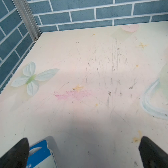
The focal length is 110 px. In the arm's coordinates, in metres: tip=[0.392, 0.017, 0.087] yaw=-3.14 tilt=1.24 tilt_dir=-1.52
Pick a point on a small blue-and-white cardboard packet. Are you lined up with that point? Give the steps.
Small blue-and-white cardboard packet: pixel (40, 155)
Going straight down, the gripper lands at: (92, 159)
Offset right in the picture ≈ -0.070 m
Offset up in the picture ≈ 0.003 m
Picture right, in the arm's axes = (cos(yaw), sin(yaw)) = (cos(-3.14), sin(-3.14)) = (-1.000, -0.002)
Picture up, in the arm's axes = (-sin(yaw), cos(yaw)) = (0.002, -1.000)
Move = offset right * picture right + offset up * picture up = -0.070 * (-1.000, -0.002) + 0.003 * (0.002, -1.000) = (0.070, -0.003) m
New position = tip + move = (0.392, 0.017) + (0.070, -0.003) = (0.462, 0.014) m
Length of the move = sqrt(0.070^2 + (-0.003)^2) = 0.070 m
Lined up (within 0.02 m)? 0.070 >= 0.02, so no
